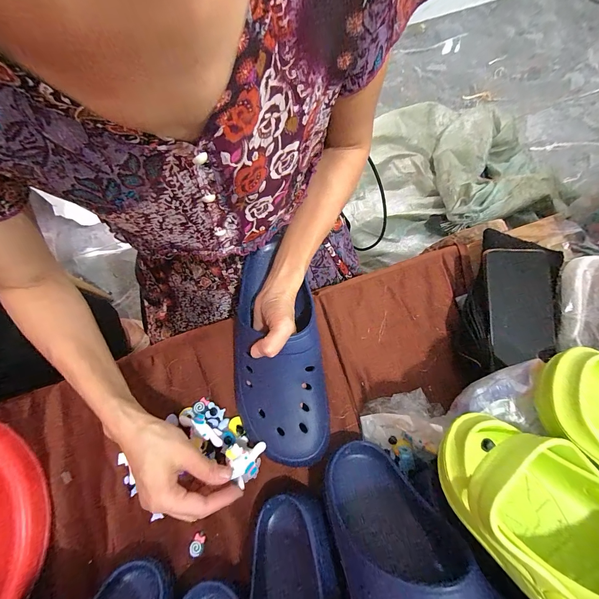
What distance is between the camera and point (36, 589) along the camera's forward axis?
0.36 m

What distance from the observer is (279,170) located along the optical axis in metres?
0.27

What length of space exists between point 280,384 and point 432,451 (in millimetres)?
196

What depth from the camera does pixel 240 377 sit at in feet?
1.21

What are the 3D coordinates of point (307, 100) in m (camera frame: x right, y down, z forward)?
(0.006, -0.152, 0.228)

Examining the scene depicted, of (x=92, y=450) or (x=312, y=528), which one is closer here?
(x=312, y=528)

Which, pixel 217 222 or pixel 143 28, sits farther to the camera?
pixel 217 222

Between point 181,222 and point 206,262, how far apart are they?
0.14m

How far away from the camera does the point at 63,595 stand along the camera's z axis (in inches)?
13.93

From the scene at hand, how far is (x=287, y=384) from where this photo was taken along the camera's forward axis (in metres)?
0.35

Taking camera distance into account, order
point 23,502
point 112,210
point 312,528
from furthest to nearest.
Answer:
point 23,502 → point 312,528 → point 112,210

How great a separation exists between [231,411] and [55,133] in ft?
1.12

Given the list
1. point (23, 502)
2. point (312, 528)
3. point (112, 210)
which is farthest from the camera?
point (23, 502)

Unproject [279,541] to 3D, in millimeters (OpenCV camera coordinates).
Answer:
(-23, 275, 337)

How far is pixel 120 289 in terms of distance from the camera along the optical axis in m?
1.13

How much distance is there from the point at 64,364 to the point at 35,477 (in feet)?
0.66

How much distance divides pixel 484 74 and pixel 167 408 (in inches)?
76.76

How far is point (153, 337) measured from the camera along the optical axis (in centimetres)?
56.8

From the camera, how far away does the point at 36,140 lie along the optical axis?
0.20 m

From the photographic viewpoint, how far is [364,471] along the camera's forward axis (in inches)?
13.52

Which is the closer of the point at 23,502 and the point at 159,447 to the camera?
the point at 159,447

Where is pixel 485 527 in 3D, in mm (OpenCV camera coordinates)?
(129, 158, 207)

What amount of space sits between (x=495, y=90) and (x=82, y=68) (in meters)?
1.84
